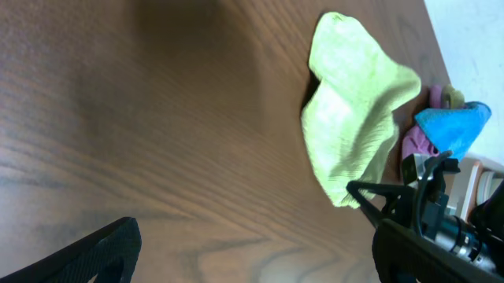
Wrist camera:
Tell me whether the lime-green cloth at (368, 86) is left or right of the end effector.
right

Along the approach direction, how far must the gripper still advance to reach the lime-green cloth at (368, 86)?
0.311 meters

